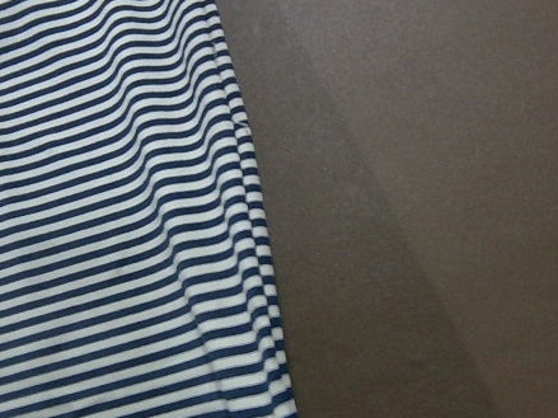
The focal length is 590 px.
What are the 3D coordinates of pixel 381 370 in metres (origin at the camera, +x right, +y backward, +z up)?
(0.036, -0.205, -0.056)

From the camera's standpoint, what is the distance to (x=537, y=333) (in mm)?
202

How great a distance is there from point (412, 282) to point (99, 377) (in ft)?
0.39

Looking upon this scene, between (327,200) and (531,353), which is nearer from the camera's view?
(531,353)

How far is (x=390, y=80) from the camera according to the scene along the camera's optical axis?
0.23m

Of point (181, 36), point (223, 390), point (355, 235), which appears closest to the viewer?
point (223, 390)

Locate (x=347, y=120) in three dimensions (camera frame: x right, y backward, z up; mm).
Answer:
(27, -231, 35)

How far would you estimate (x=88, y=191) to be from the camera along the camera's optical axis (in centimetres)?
23.7

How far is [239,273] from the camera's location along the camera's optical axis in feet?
0.66

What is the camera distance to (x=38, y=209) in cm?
23.7

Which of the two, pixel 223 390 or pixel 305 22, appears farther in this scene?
pixel 305 22

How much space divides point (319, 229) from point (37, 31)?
156mm

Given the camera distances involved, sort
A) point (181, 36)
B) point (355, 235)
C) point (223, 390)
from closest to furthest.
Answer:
point (223, 390), point (355, 235), point (181, 36)

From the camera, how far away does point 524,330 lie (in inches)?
7.98

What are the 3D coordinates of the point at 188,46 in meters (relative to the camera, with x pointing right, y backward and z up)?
(-0.036, -0.236, 0.065)

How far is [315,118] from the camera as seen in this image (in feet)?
0.76

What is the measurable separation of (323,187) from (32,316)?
0.12 metres

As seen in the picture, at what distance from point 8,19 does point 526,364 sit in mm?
253

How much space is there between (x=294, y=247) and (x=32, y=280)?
0.343ft

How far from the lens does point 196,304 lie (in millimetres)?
209

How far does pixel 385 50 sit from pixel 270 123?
0.179 feet

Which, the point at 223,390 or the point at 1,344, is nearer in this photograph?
the point at 223,390

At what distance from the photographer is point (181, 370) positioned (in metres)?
0.21
